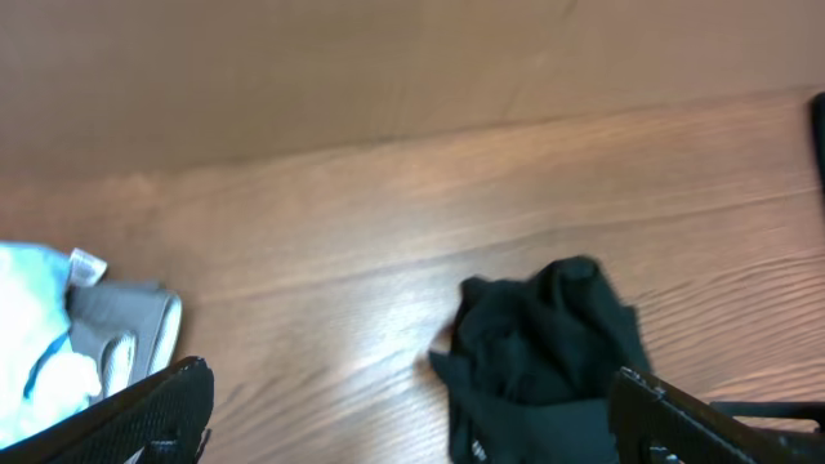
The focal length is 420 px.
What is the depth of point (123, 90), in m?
0.34
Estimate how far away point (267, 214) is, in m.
0.48
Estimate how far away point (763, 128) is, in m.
0.63
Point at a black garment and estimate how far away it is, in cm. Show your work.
Location: (545, 335)
Edge pixels: (448, 390), (643, 350)
Apparent span = sqrt((643 - 448)^2 + (390 - 350)^2) = 199 px
True span: about 19.1 cm
Distance from the camera = focal length * true span / apparent span = 420 * 19.1 / 199 = 40.3 cm
